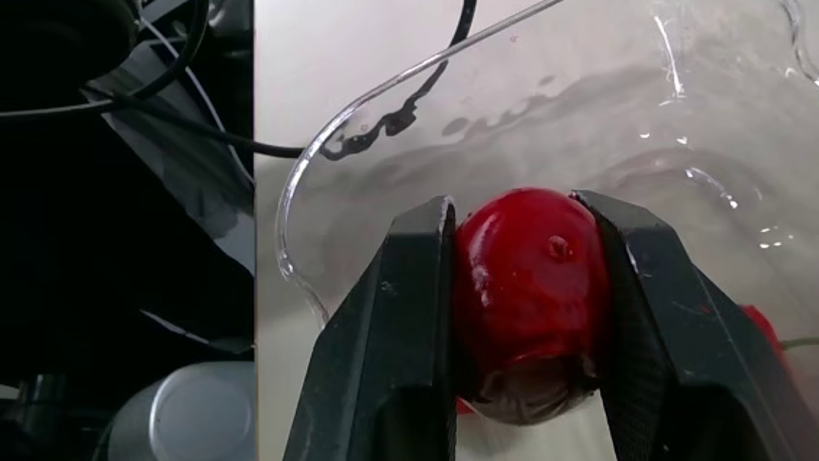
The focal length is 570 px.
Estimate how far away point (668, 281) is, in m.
0.068
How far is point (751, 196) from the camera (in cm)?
19.4
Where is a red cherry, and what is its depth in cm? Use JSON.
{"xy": [529, 295], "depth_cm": 6.9}
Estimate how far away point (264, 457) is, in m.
0.231
